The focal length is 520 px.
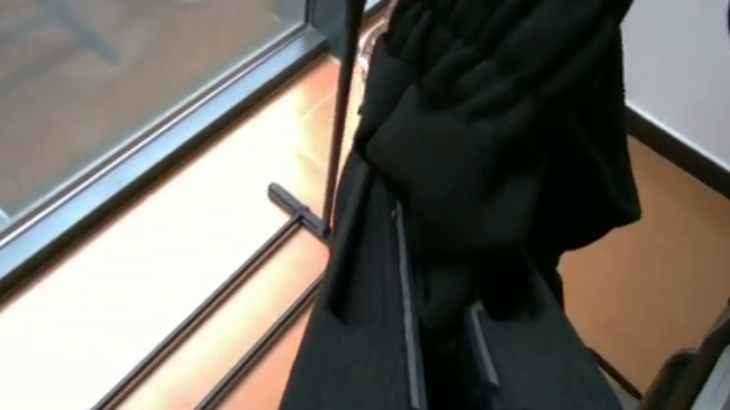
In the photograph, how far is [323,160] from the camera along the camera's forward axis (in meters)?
1.575

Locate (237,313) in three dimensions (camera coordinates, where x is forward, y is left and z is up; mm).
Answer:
(1323, 322, -272)

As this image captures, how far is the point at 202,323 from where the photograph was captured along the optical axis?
130.6 cm

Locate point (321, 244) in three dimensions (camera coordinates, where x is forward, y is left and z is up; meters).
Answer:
(1.432, 0.118, -0.107)

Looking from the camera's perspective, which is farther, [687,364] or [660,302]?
[660,302]

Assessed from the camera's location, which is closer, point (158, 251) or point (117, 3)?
point (117, 3)

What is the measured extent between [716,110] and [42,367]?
1949 mm

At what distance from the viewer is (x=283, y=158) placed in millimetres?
1571

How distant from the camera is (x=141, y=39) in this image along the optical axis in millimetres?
1185

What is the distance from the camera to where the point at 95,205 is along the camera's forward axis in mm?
1359

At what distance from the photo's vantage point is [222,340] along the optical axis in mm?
1287

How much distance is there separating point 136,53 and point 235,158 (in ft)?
1.420

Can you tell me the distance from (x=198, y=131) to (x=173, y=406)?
0.739 metres

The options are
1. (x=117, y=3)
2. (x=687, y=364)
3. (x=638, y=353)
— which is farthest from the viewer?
(x=638, y=353)

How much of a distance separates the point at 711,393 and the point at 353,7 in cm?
61.7

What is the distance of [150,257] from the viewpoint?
1.376 meters

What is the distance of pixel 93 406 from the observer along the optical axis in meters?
1.173

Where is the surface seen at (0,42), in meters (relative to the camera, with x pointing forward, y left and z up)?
(0.952, 0.670, 0.301)

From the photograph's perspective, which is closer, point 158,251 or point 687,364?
point 687,364

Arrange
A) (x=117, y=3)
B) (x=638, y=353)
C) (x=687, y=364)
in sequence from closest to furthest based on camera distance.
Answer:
(x=687, y=364) < (x=117, y=3) < (x=638, y=353)

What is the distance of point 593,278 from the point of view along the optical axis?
1.474 m

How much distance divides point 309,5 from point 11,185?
966 millimetres

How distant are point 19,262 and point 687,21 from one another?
1867 mm
